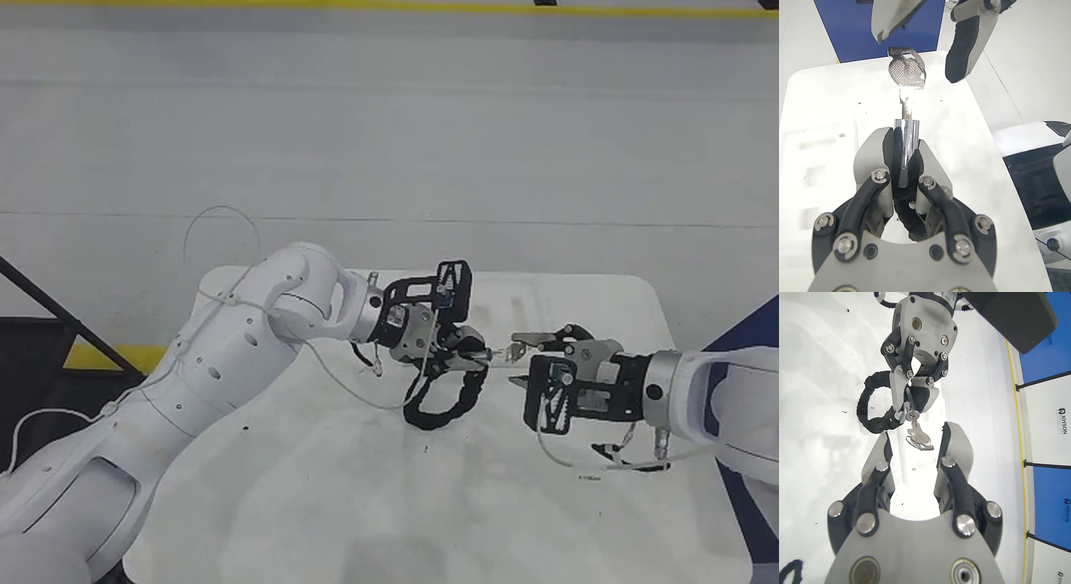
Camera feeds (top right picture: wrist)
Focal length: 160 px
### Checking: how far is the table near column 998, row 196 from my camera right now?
Its depth is about 0.388 m.

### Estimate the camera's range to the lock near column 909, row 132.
0.112 m, roughly.

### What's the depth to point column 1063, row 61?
The camera is 1.611 m from point column 1063, row 61.

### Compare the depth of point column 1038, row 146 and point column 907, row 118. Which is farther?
It would be point column 1038, row 146.

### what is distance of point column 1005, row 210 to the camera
I'd say 0.377 m.

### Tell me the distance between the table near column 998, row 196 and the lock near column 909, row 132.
Roughly 0.355 m.

